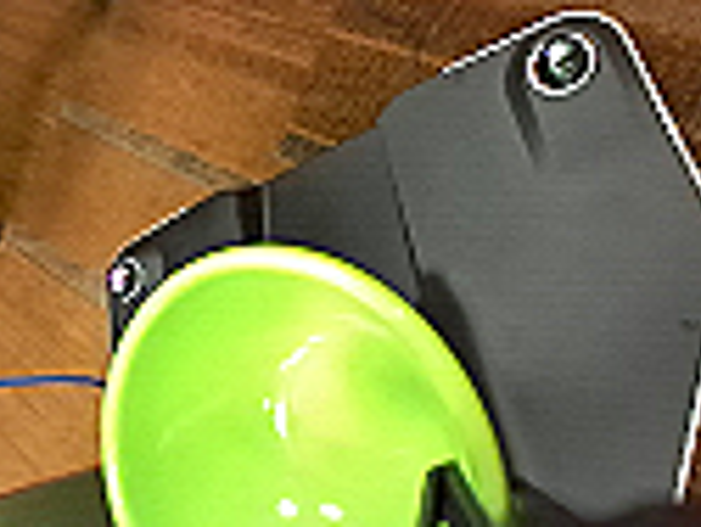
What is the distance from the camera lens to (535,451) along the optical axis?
0.384 meters

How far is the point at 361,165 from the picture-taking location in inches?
21.36

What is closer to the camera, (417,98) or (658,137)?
(658,137)

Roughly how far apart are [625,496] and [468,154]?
300 millimetres

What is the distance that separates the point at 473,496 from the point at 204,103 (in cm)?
98.8

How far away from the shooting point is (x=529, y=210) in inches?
16.47

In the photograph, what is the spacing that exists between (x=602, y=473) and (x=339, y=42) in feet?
2.474

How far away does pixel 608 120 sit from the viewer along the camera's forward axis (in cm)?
39.2

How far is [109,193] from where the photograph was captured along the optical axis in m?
1.086

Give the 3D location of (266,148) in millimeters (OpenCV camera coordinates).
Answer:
(-146, -202, 905)

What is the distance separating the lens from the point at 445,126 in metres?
0.468

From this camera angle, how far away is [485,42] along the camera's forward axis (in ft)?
2.401

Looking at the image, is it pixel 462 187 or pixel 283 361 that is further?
pixel 462 187

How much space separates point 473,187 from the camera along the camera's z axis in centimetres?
44.5

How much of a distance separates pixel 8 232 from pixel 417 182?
1.146 meters

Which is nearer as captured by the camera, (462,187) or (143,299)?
(462,187)

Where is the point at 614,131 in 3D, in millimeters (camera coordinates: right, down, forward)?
(211, -106, 390)

